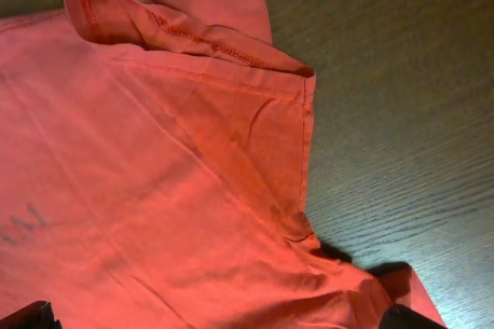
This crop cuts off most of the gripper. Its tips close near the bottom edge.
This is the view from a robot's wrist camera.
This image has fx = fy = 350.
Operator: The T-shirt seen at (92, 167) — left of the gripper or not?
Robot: Yes.
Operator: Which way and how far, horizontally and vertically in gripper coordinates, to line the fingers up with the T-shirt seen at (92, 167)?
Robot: 4 in to the left, then 1 in down.
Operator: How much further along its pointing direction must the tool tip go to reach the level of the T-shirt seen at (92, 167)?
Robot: Approximately 7 in.
